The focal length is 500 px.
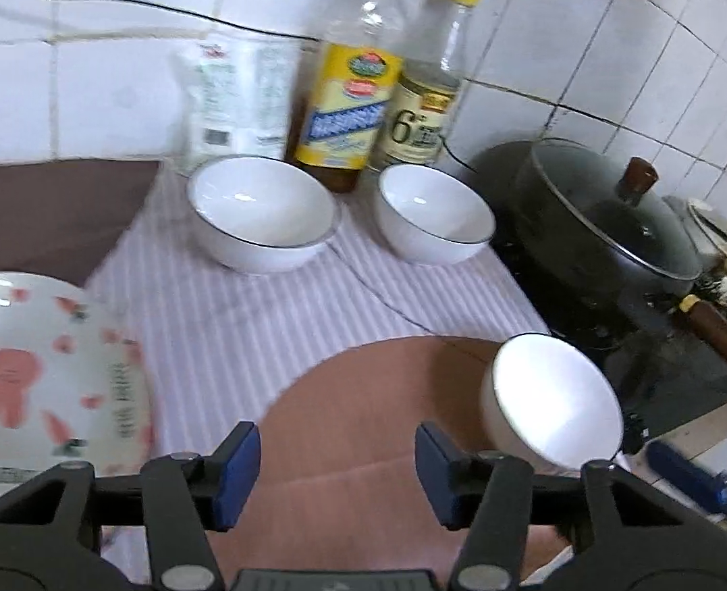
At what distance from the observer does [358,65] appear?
43.3cm

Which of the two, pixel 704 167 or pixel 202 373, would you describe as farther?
pixel 704 167

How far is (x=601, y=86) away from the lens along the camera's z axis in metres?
0.641

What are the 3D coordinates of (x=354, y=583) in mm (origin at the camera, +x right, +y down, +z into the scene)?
(-1, 38, 59)

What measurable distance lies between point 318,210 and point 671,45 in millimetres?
639

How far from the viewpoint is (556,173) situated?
52.5 cm

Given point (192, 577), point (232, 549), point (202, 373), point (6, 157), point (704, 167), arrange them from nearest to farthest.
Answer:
point (192, 577) < point (232, 549) < point (202, 373) < point (6, 157) < point (704, 167)

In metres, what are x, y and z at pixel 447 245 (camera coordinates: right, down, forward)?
(0.075, -0.044, 0.447)

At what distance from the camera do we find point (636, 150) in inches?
30.49

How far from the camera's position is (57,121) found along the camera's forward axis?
415 millimetres

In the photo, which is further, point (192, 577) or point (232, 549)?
point (232, 549)

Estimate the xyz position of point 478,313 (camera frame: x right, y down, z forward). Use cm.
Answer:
(11.1, 1.7, 48.4)

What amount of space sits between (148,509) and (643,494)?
8.8 cm

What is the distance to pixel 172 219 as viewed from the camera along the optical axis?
16.95 inches

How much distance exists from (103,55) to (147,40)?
4.4 centimetres

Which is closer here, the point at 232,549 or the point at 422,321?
the point at 232,549

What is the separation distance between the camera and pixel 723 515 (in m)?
0.188

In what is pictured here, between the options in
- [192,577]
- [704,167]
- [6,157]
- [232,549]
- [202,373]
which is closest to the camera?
[192,577]

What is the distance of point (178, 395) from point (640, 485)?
0.299 meters

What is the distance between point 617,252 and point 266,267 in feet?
1.119

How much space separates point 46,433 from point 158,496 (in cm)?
22.2

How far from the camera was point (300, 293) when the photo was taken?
1.382ft

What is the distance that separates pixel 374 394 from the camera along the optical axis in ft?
1.235
